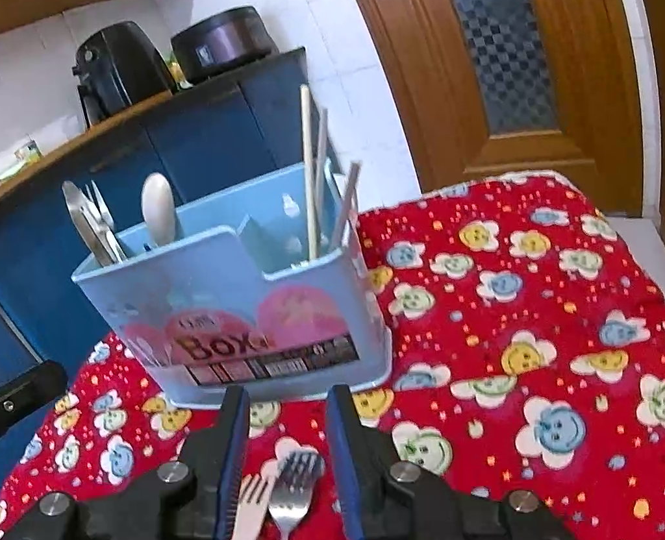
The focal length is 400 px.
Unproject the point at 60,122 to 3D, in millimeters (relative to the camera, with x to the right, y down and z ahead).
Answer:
(-846, -492, 990)

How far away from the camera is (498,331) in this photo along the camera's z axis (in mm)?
262

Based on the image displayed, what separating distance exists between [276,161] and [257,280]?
1031 mm

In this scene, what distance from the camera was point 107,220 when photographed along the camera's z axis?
11.04 inches

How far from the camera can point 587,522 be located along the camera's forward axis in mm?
128

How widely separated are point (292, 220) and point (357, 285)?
0.066m

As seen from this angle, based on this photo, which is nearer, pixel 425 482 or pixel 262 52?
pixel 425 482

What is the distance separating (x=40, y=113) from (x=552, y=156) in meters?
1.673

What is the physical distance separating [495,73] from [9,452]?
157.4 cm

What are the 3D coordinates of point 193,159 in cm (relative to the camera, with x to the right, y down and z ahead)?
(-32.6, -26.8, 88.5)

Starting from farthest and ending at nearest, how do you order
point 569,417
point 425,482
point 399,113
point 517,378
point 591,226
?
point 399,113
point 591,226
point 517,378
point 569,417
point 425,482

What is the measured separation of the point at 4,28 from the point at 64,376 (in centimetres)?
132.0

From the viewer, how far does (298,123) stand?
1.299m

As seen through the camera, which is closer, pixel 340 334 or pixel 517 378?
pixel 517 378

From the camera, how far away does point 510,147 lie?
1.230m

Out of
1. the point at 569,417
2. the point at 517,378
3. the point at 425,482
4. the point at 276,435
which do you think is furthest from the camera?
the point at 276,435

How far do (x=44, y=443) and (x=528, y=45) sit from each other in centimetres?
145.7

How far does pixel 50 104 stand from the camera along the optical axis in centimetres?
95.9

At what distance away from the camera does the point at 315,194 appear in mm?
237

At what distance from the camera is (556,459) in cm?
16.2

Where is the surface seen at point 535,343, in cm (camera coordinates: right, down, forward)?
(13.7, 4.6, 23.9)

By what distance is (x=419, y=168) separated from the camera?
140.4 centimetres

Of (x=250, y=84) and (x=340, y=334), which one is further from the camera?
(x=250, y=84)
